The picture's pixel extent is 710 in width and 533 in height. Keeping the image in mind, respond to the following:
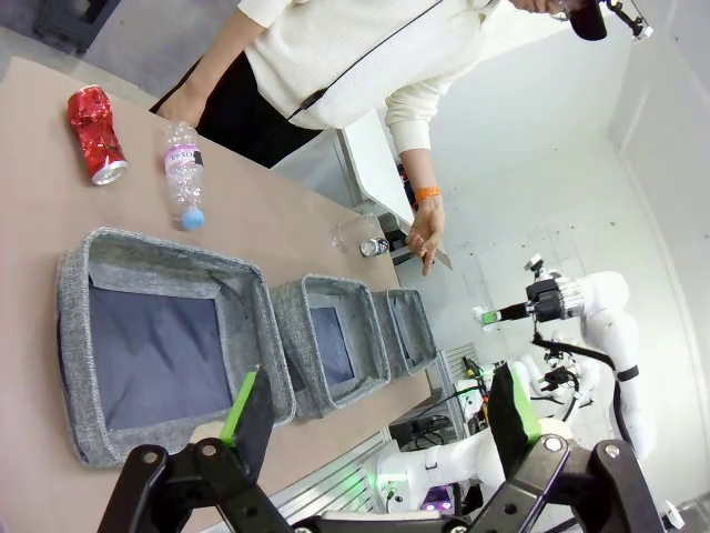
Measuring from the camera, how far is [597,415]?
10.039ft

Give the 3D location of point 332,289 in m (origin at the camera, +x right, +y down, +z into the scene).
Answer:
(-0.055, 0.033, 0.808)

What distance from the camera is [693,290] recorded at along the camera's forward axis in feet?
8.348

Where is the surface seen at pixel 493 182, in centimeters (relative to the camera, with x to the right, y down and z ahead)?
(132.5, -89.4, 376.9)

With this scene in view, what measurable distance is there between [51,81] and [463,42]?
0.754m

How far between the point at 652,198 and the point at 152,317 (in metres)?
3.790

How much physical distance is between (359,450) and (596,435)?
3148mm

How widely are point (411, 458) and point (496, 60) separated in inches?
88.05

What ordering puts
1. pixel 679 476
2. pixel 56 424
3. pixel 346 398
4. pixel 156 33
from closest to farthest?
pixel 56 424, pixel 346 398, pixel 156 33, pixel 679 476

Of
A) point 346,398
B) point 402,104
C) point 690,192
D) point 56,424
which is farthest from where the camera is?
point 690,192

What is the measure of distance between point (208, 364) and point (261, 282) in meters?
0.137

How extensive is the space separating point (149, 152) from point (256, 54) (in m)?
0.332

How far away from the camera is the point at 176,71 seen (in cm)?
167.8

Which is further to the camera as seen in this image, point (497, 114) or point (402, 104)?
point (497, 114)

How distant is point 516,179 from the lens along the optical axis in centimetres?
367.5

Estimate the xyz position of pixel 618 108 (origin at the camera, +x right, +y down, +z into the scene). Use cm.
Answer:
(222.7, -141.4, 274.5)

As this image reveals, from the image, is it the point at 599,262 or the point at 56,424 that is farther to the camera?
the point at 599,262

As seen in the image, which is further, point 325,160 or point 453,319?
point 453,319

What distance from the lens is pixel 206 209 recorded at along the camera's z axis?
24.12 inches

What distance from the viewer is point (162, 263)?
1.484 ft

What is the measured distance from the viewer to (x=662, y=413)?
2.829 meters

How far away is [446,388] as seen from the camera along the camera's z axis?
2034 mm

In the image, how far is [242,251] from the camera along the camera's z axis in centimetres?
66.1
